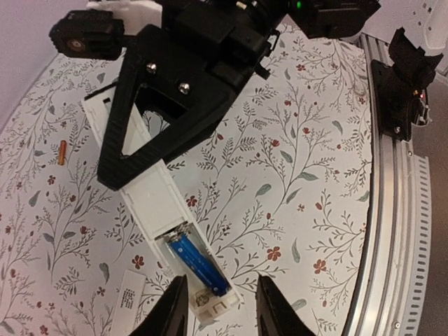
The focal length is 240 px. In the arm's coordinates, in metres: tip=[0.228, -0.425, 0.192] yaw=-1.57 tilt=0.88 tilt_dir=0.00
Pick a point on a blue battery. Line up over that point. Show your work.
Blue battery: pixel (204, 269)
Where the gripper would land: (222, 284)
Error right in the picture: about -0.010 m
Error up in the picture: about 0.009 m
Picture right, in the arm's axes = (cos(yaw), sin(yaw)) = (cos(-1.57), sin(-1.57)) = (0.001, -1.000)
Picture up, in the arm's axes = (-sin(yaw), cos(yaw)) = (1.000, 0.001)
Move = error right * picture right + error up * picture up = -0.010 * (0.001, -1.000) + 0.009 * (1.000, 0.001) = (0.009, 0.010) m
Target = tip + move = (0.228, -0.425) + (0.009, 0.010) = (0.237, -0.415) m
Length of the move = sqrt(0.009^2 + 0.010^2) = 0.013 m
Lined up already (within 0.02 m)? 0.013 < 0.02, so yes
